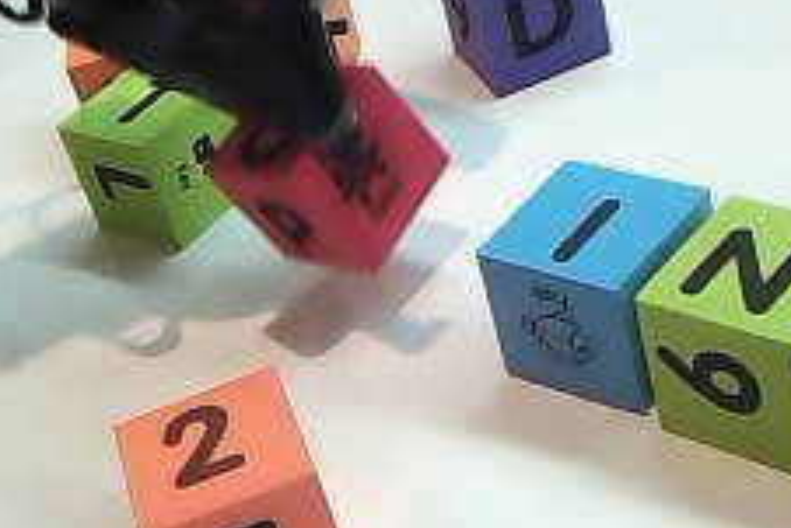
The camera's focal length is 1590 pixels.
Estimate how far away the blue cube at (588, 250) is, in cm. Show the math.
Real size ≈ 6.9 cm
Edges: (547, 388), (613, 170)
Apparent size = sqrt((613 - 547)^2 + (388 - 170)^2) = 228 px
Distance from the camera = focal length * real size / apparent size = 1590 * 6.9 / 228 = 48.1 cm
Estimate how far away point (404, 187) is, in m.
0.52
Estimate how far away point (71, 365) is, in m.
0.58
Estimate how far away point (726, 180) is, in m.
0.55
